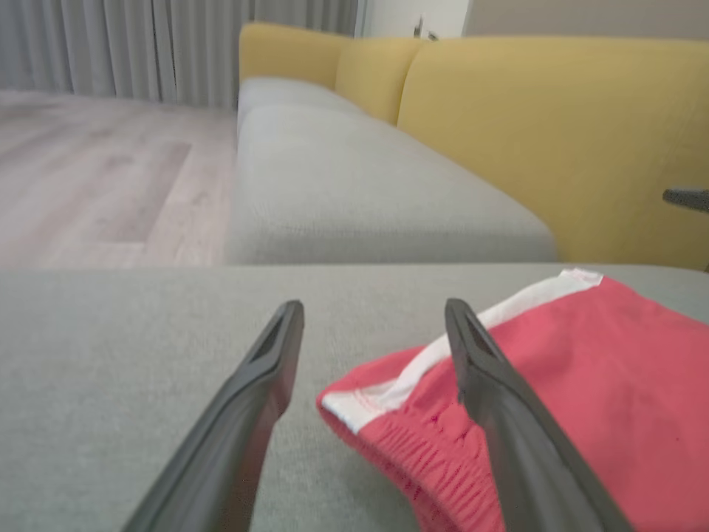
Q: Pixel (125, 111) is how far from the camera? Use mm. A rough figure will do.
A: roughly 2617 mm
Q: pixel (245, 60) or pixel (360, 360) nearer to camera
A: pixel (360, 360)
Q: Range to pixel (479, 147)? Use mm. A rough figure will do.
A: roughly 968 mm
Q: Which one's further back, pixel (521, 403) or pixel (165, 358)?
A: pixel (165, 358)
Q: Would you say pixel (79, 173) sits under 1100 mm away from the camera? Answer yes or no.
A: no
Q: Tell me how far it is between pixel (79, 173) and pixel (479, 147). Use mm. A rough figure will do.
A: roughly 1508 mm
